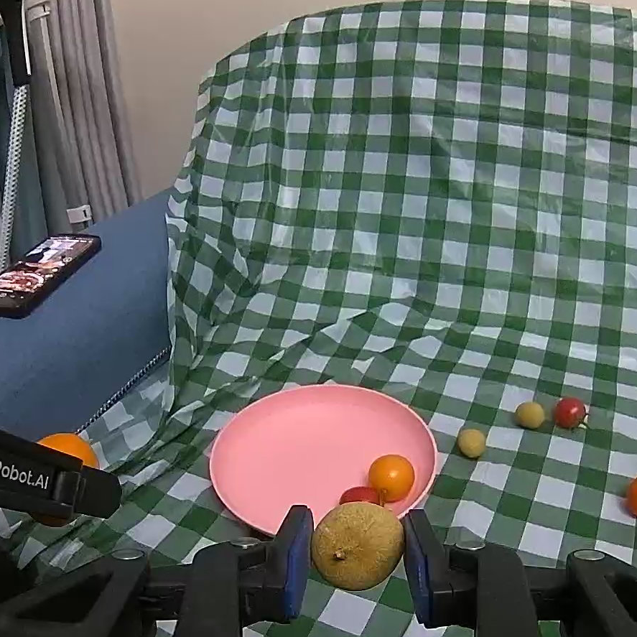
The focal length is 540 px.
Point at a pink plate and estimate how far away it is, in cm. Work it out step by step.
Pixel: (311, 444)
Opposite edges: (210, 470), (433, 439)
Apparent size = √((433 − 210)² + (470 − 439)²) = 225 px
Actual size ≈ 19.9 cm
Depth = focal length × actual size / apparent size = 540 × 19.9 / 225 = 47.8 cm
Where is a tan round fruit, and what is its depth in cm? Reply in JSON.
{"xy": [358, 541], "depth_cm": 12.6}
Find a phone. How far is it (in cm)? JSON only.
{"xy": [19, 288], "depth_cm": 44.2}
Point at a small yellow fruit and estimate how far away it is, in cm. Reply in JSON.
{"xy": [470, 440], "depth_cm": 48.6}
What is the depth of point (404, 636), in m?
0.336
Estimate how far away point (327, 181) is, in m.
0.713
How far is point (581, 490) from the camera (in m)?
0.444
